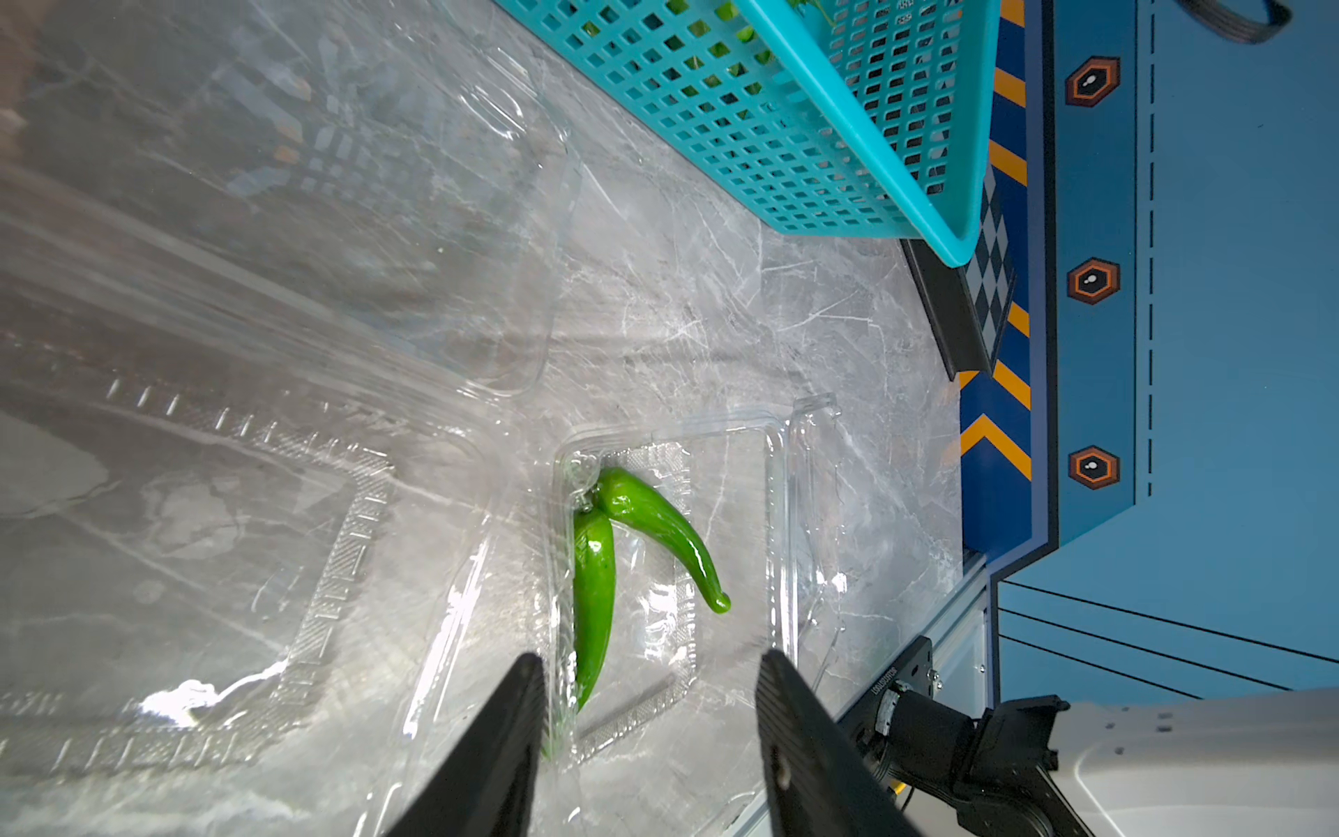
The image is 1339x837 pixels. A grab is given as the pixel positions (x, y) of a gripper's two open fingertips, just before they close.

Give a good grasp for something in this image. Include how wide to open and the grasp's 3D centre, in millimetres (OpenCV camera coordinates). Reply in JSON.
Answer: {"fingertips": [[644, 561], [673, 478]], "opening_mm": 43, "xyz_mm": [1, 53, 246]}

